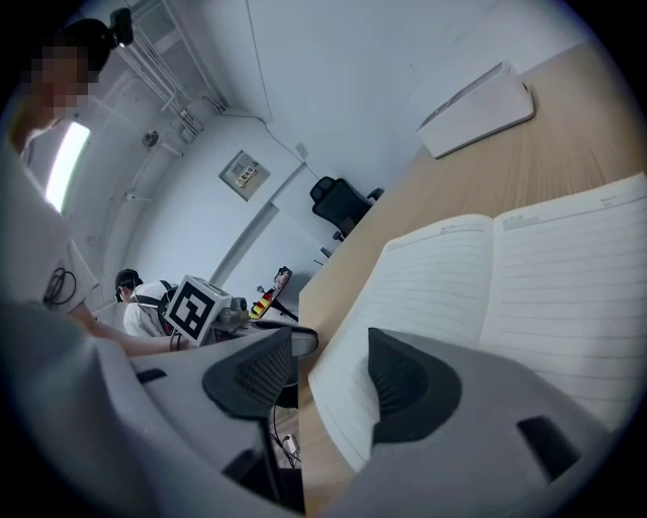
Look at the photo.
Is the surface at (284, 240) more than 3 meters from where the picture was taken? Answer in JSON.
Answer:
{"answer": false}
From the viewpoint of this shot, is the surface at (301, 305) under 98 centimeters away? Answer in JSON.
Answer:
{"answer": true}
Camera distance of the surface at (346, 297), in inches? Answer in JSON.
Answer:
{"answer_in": 9}
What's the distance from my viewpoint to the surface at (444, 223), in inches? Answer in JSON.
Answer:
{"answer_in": 6}
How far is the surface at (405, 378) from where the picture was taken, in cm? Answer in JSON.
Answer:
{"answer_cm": 6}
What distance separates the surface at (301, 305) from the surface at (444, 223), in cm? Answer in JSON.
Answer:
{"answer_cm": 37}
